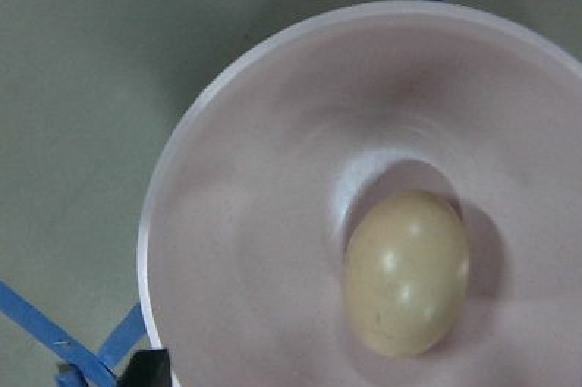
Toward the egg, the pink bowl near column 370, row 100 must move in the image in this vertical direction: down.
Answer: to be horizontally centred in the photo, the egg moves left.
